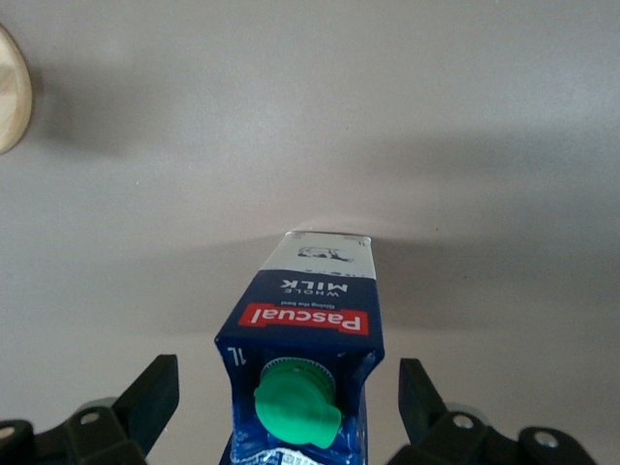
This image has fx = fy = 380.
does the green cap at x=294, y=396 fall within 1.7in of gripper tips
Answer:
Yes.
